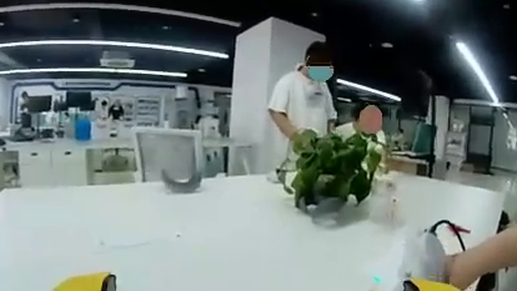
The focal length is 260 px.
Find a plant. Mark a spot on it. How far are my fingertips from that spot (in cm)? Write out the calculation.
Where the fingertips would meet: at (258, 253), depth ≈ 12.4 cm
Plant: at (337, 167), depth ≈ 81.6 cm
Ahead = object depth − fingertip depth = 81.6 − 12.4 = 69.2 cm
Right of the fingertips ≈ 23.7 cm
Down from the fingertips ≈ -0.1 cm
Total distance = √(ahead² + right² + down²) = √(69.2² + 23.7² + (-0.1)²) = 73.1 cm
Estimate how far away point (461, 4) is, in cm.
204.6
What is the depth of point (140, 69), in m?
4.688
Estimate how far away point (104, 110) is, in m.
4.246
